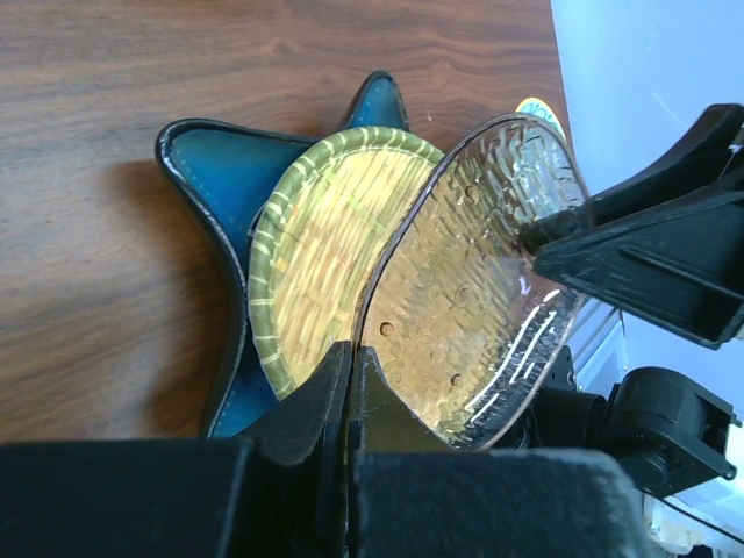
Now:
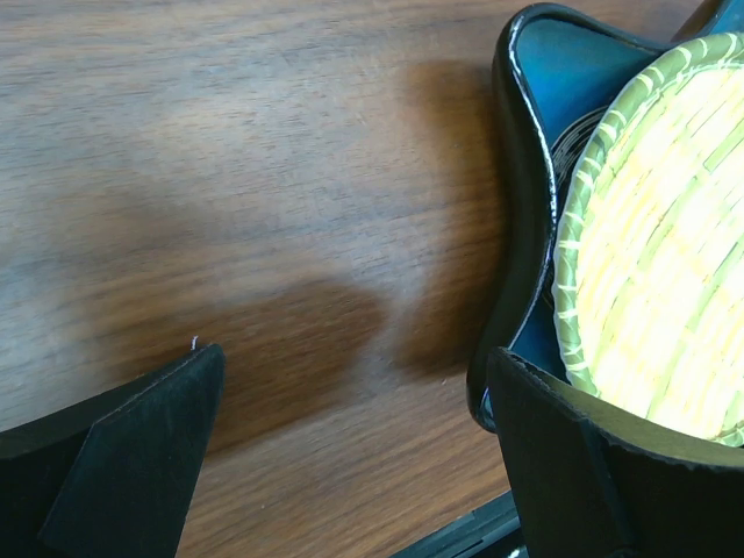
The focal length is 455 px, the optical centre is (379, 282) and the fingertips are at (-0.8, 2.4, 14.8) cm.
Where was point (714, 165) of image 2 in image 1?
[386, 219]
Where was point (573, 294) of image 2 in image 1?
[273, 341]
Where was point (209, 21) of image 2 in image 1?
out of view
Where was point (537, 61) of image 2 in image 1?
[205, 161]
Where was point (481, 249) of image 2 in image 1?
[205, 317]
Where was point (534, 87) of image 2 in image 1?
[201, 183]
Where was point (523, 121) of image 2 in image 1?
[196, 212]
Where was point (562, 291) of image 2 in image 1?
[260, 341]
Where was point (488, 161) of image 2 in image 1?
[197, 240]
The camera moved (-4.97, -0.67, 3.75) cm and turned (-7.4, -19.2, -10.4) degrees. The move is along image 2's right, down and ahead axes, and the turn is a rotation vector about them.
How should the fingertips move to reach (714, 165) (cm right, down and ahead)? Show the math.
In image 1: (386, 219)
Lens distortion: small
Without the rotation = (386, 219) rotated by (7.4, 19.2, 10.4) degrees = (566, 168)
Disparity in x = 566 − 714 = -148 px
Pixels from centre = 566 − 379 = 187 px
Depth = (focal length × move right − pixels from centre × move ahead) ÷ disparity = (455 × (-4.97) − 187 × 3.75) ÷ (-148) = (-2261.35 − 701.25) ÷ (-148) = -2962.6 ÷ (-148) = 20.0 cm
Right of the camera ≈ 15.0 cm
Down from the camera ≈ -5.2 cm
Offset = (right, down, depth) − fingertips = (15.0, -5.2, 20.0) − (-0.8, 2.4, 14.8) = (15.8, -7.6, 5.2) cm
Between the fingers? no
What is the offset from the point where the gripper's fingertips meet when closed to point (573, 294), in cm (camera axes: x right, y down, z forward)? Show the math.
In image 1: (273, 341)
Lens distortion: small
Without the rotation = (273, 341) rotated by (7.4, 19.2, 10.4) degrees = (424, 275)
Disparity in x = 424 − 573 = -149 px
Pixels from centre = 424 − 379 = 45 px
Depth = (focal length × move right − pixels from centre × move ahead) ÷ disparity = (455 × (-4.97) − 45 × 3.75) ÷ (-149) = (-2261.35 − 168.75) ÷ (-149) = -2430.1 ÷ (-149) = 16.3 cm
Right of the camera = (x − centre x) × depth ÷ focal length = (573 − 379) × 16.3 ÷ 455 = 6.9 cm
Down from the camera = (y − centre y) × depth ÷ focal length = (294 − 282) × 16.3 ÷ 455 = 0.4 cm
Offset = (right, down, depth) − fingertips = (6.9, 0.4, 16.3) − (-0.8, 2.4, 14.8) = (7.7, -2.0, 1.5) cm
Between the fingers? no
